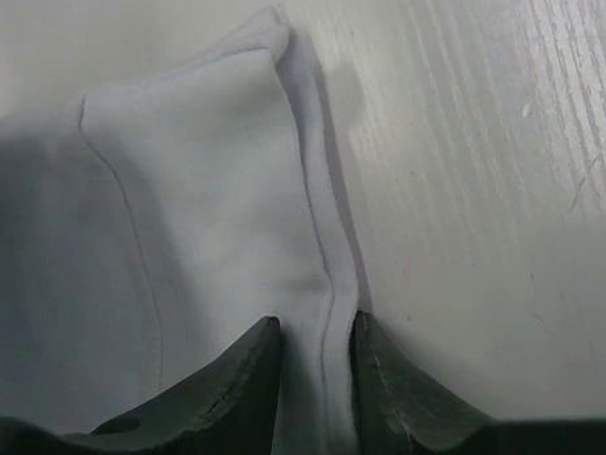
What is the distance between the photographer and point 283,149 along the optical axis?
14.2 centimetres

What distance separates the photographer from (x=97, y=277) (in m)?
0.175

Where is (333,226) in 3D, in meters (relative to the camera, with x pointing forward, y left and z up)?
(0.137, -0.008, 0.000)

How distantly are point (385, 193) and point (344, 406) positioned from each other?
0.184 feet

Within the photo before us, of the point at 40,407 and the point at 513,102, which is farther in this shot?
the point at 40,407

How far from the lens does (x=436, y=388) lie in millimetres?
89

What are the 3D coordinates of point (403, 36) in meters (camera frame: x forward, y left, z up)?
(0.133, -0.026, 0.048)

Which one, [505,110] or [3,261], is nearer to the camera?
[505,110]

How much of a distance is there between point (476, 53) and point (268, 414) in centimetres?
9.7

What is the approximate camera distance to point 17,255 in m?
0.187

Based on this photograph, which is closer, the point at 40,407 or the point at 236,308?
the point at 236,308

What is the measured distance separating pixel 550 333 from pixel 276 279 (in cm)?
7.0

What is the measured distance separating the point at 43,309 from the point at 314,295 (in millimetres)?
105

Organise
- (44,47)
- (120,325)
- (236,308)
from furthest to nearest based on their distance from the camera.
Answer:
(44,47) > (120,325) > (236,308)

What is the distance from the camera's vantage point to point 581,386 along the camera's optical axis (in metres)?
0.113

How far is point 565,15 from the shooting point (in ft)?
0.378

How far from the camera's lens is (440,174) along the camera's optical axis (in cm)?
12.9

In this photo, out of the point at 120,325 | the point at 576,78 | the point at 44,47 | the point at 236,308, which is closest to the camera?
the point at 576,78

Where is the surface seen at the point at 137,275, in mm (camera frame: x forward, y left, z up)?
(168, 52, -15)

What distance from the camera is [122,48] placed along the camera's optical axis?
0.180 metres

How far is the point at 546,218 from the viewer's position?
11.7cm

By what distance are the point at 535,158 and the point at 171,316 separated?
0.369 ft

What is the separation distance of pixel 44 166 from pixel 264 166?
8.2 cm
